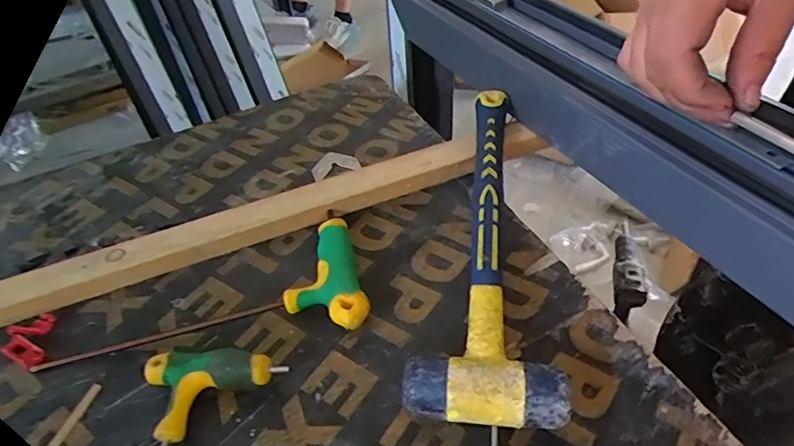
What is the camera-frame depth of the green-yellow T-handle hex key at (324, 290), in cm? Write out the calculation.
Edges: (32, 372), (342, 218)
Physical size parallel to the image plane ≈ 21.8 cm
Apparent size = √((342 − 32)² + (372 − 218)²) = 346 px
Focal length ≈ 510 px
Distance from the camera = focal length × physical size ÷ apparent size = 510 × 21.8 ÷ 346 = 32.1 cm
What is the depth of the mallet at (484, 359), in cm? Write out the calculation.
Edges: (486, 89), (486, 424)
Physical size parallel to the image plane ≈ 21.2 cm
Apparent size = 424 − 89 = 335 px
Distance from the camera = focal length × physical size ÷ apparent size = 510 × 21.2 ÷ 335 = 32.3 cm
